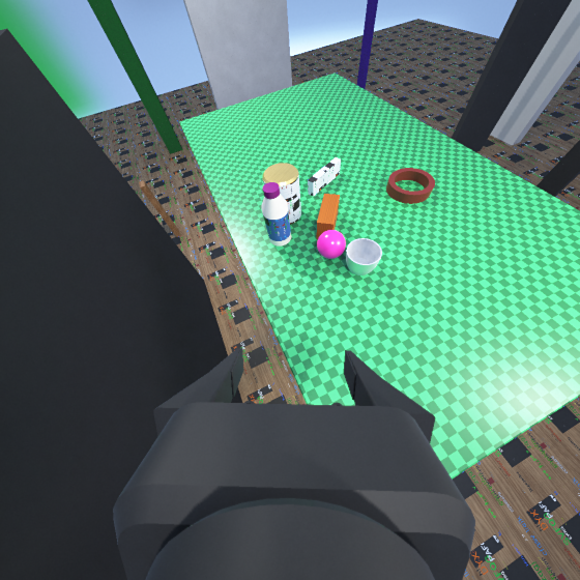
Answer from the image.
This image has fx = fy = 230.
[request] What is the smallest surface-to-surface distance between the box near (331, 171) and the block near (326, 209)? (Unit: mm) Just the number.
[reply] 60
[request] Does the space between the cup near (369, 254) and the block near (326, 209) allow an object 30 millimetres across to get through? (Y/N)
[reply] Y
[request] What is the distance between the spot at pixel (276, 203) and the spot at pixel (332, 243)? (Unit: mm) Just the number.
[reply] 129
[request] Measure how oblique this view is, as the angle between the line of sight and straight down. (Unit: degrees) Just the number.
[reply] 31
